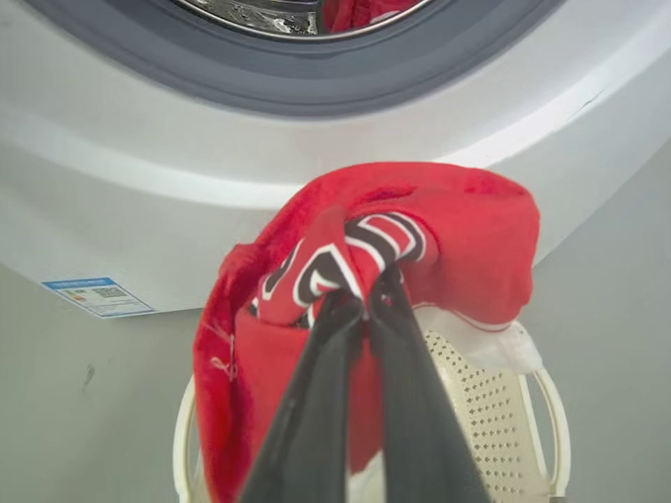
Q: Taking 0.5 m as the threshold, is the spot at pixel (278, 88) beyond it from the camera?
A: no
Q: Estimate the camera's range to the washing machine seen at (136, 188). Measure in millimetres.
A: 272 mm
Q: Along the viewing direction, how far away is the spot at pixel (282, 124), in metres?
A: 0.254 m
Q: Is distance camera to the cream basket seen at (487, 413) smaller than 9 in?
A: no
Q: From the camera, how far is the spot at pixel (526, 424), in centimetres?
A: 29.8 cm
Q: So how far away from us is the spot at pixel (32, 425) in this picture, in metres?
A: 0.456 m
